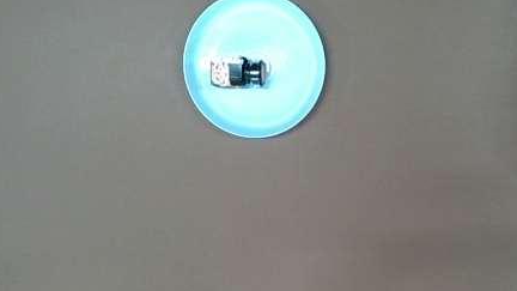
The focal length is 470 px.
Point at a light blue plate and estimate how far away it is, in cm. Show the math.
Location: (259, 26)
Endpoints: (183, 64), (324, 64)
Span in the image = 324 - 183 = 141 px
Real span ≈ 18.4 cm
Depth = focal length * real span / span in the image = 470 * 18.4 / 141 = 61.3 cm
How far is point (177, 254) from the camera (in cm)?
67.0
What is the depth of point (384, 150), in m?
0.633
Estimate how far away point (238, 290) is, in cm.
67.7
